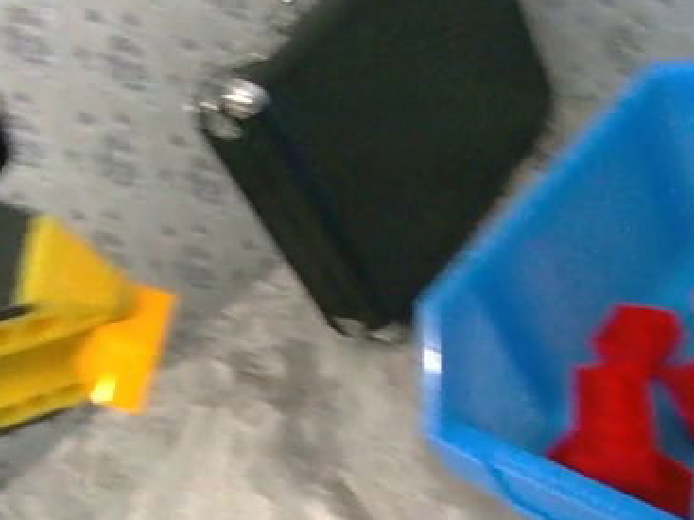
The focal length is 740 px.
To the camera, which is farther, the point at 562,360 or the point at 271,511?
the point at 271,511

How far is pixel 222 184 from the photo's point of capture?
720mm

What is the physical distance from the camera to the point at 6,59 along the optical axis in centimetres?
60.0

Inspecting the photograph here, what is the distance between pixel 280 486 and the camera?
46.8 centimetres

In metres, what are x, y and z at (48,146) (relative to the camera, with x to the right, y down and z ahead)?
(-0.262, -0.099, 0.632)

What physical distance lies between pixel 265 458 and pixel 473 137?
285mm

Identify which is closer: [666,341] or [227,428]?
[666,341]

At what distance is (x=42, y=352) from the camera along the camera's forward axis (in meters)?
0.249

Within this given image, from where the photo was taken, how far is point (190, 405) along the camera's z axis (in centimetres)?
59.3

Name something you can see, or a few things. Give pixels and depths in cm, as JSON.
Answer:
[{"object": "orange lego", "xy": [131, 348], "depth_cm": 23.2}]

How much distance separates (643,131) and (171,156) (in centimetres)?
42.2

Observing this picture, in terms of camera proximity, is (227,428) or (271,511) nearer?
(271,511)

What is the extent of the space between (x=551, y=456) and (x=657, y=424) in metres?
0.052

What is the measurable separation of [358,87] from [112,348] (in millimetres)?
296

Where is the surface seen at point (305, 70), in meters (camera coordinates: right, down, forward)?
(-0.026, -0.113, 0.449)

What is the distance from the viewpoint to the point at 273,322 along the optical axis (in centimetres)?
63.3

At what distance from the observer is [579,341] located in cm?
42.0

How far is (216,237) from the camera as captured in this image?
2.399 ft
